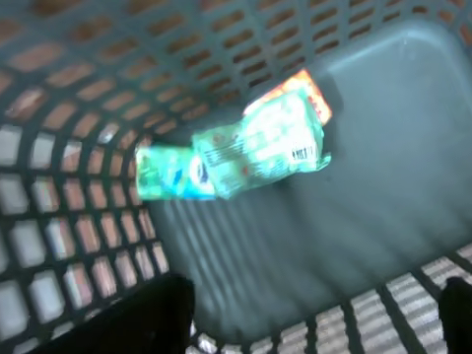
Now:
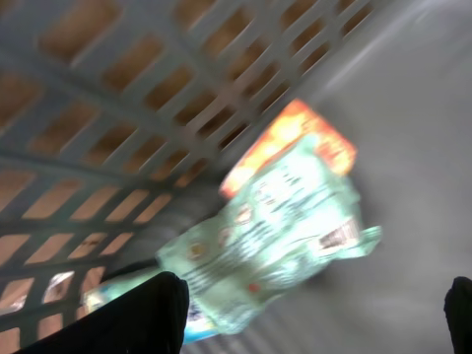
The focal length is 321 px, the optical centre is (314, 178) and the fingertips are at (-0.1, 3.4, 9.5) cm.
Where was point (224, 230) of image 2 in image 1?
[236, 132]
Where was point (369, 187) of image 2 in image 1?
[337, 135]
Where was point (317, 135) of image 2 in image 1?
[311, 93]
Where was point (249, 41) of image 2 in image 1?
[290, 26]
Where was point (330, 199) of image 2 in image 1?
[305, 129]
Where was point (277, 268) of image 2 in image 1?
[263, 163]
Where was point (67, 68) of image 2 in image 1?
[199, 15]
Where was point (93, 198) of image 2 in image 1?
[170, 90]
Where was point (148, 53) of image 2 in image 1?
[234, 17]
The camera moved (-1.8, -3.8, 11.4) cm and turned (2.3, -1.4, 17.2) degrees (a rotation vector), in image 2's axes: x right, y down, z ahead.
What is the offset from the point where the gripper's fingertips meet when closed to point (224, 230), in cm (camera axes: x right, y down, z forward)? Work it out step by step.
Match in image 1: (236, 132)
Lens distortion: small
With the camera's turn undone = (236, 132) rotated by (-2.3, 1.4, -17.2) degrees = (236, 169)
Shift in y = 169 − 230 = -61 px
Pixels from centre = 169 − 178 = -9 px
Depth = (focal length × move down − pixels from centre × move ahead) ÷ shift = (321 × (-3.8) − (-9) × 11.4) ÷ (-61) = (-1219.8 − (-102.6)) ÷ (-61) = -1117.2 ÷ (-61) = 18.3 cm
Right of the camera = (x − centre x) × depth ÷ focal length = (224 − 314) × 18.3 ÷ 321 = -5.1 cm
Down from the camera = (y − centre y) × depth ÷ focal length = (230 − 178) × 18.3 ÷ 321 = 3.0 cm
From the fingertips = (right, down, depth) − fingertips = (-5.1, 3.0, 18.3) − (-0.1, 3.4, 9.5) = (-5.0, -0.4, 8.8) cm
Between the fingers? no
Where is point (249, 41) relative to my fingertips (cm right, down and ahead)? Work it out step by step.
Match in image 1: (290, 26)
Lens distortion: small
With the camera's turn undone = (290, 26) rotated by (-2.3, 1.4, -17.2) degrees = (257, 54)
Shift in y = 54 − 41 = 13 px
Pixels from centre = 54 − 178 = -124 px
Depth = (focal length × move down − pixels from centre × move ahead) ÷ shift = (321 × (-3.8) − (-124) × 11.4) ÷ 13 = (-1219.8 − (-1413.6)) ÷ 13 = 193.8 ÷ 13 = 14.9 cm
Right of the camera = (x − centre x) × depth ÷ focal length = (249 − 314) × 14.9 ÷ 321 = -3.0 cm
Down from the camera = (y − centre y) × depth ÷ focal length = (41 − 178) × 14.9 ÷ 321 = -6.4 cm
From the fingertips = (right, down, depth) − fingertips = (-3.0, -6.4, 14.9) − (-0.1, 3.4, 9.5) = (-2.9, -9.8, 5.4) cm
Between the fingers? no
